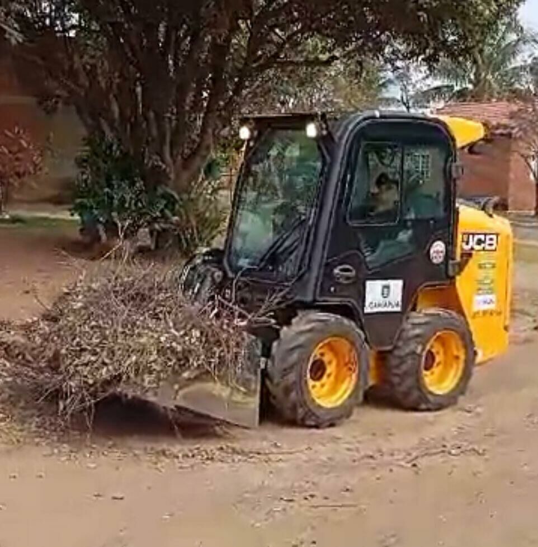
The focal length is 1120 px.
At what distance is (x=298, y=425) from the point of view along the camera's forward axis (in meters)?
7.56

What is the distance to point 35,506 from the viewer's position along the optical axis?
5910mm

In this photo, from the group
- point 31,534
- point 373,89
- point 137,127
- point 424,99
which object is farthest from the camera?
point 424,99

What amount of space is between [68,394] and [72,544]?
1.86 metres

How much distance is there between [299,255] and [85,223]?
9783 mm

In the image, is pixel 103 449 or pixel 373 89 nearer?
pixel 103 449

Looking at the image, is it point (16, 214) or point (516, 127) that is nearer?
point (16, 214)

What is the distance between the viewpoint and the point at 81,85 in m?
17.3

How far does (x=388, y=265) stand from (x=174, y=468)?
92.0 inches

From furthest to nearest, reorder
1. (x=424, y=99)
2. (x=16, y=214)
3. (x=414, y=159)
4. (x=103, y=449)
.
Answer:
(x=424, y=99), (x=16, y=214), (x=414, y=159), (x=103, y=449)

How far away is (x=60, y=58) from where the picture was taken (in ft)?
55.1

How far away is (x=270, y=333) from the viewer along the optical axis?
769cm

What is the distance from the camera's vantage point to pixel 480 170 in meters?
35.8

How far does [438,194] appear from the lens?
27.2ft

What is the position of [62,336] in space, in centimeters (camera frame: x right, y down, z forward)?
(-133, 41, 719)

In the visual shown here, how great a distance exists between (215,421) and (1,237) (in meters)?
11.7

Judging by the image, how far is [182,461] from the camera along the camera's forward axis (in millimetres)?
6762

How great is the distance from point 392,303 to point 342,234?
720mm

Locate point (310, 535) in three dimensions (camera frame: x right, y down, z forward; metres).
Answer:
(0.20, 1.30, 5.55)

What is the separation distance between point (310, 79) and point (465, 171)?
1239 cm

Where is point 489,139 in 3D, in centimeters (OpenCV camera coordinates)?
(240, -146, 1215)

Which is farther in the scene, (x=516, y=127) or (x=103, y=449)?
(x=516, y=127)

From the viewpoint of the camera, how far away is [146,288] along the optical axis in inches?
301
